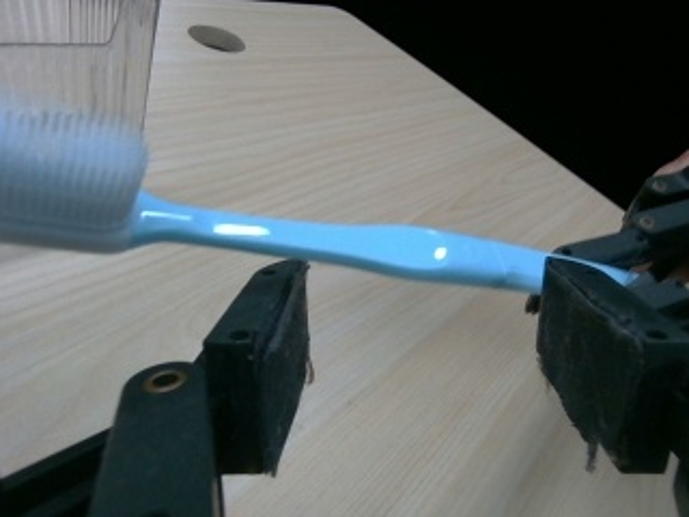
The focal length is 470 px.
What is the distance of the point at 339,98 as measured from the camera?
1.458 feet

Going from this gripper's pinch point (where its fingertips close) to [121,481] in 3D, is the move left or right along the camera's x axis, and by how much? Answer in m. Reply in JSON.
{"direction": "left", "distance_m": 0.044}

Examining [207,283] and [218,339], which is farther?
[207,283]

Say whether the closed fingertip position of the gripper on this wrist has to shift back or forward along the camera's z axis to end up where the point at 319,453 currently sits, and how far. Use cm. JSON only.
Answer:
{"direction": "forward", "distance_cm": 8.2}

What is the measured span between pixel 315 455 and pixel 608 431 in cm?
14.1

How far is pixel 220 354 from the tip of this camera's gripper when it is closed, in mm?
57

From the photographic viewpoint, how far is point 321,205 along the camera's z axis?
0.32 metres

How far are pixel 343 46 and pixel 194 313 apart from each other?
42.7 cm

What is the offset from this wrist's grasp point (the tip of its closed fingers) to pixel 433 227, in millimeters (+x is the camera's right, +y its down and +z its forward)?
(47, -31, 231)

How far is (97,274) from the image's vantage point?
22.2 centimetres

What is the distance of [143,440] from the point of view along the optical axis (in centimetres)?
5.8

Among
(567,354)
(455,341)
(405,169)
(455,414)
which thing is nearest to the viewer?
(567,354)

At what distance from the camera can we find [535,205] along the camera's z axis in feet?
1.41

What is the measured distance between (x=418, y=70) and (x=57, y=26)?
0.47m

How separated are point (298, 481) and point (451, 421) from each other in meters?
0.08

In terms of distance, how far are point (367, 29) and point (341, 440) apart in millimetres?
572

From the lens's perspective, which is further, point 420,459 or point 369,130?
point 369,130

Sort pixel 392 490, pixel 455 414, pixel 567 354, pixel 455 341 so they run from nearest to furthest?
pixel 567 354 < pixel 392 490 < pixel 455 414 < pixel 455 341

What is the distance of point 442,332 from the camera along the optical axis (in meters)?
0.27

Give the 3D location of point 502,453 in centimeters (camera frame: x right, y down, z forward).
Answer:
(7.8, 9.6, 22.2)

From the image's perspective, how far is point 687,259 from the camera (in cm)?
18.6

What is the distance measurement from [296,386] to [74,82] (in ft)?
0.57

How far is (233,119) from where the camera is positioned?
0.35 meters

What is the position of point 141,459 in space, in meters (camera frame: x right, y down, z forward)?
(-0.023, 0.023, 0.055)

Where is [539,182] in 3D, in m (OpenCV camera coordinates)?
(0.204, -0.080, 0.471)

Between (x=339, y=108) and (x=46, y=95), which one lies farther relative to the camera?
(x=339, y=108)

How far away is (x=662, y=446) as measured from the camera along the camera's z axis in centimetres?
7.0
